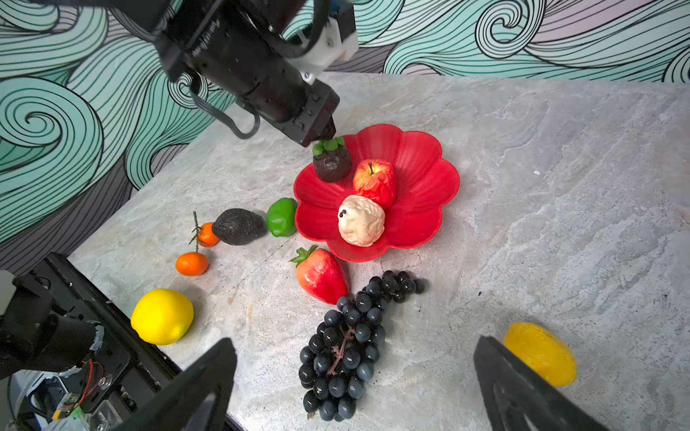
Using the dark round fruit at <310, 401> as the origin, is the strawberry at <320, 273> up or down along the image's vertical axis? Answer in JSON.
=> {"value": "up"}
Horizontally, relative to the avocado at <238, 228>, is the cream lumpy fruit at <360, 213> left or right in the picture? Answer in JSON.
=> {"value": "right"}
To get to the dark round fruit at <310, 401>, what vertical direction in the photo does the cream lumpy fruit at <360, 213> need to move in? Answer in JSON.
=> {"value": "down"}
